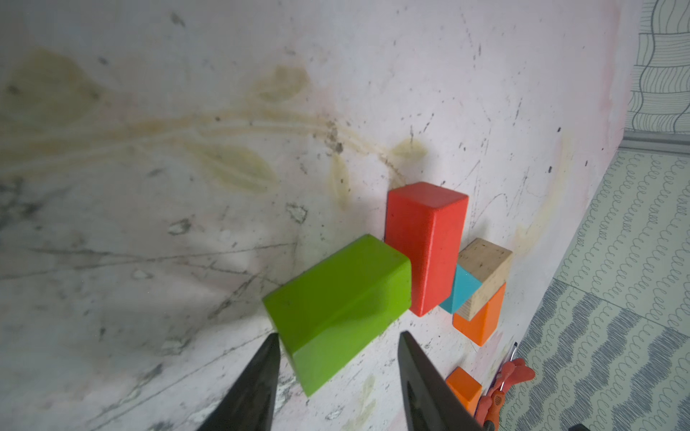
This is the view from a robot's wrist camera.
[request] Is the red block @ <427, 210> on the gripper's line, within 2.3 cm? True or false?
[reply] false
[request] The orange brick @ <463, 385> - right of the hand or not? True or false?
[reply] true
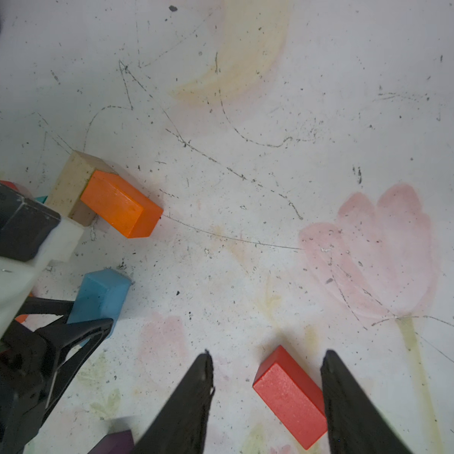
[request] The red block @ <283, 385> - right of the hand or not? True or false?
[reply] true
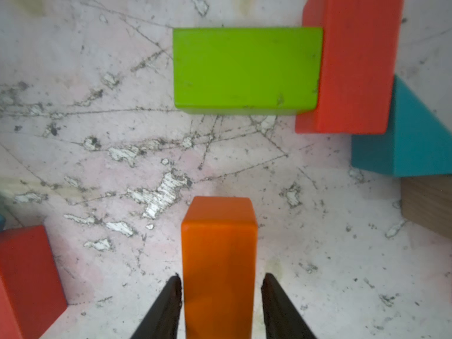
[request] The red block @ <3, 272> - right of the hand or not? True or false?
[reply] false
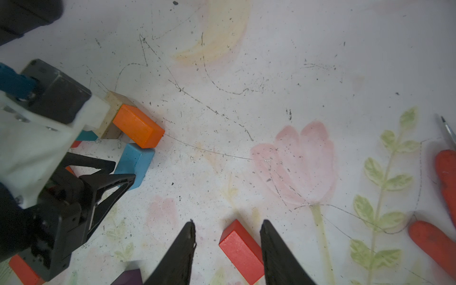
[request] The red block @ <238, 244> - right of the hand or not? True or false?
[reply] true
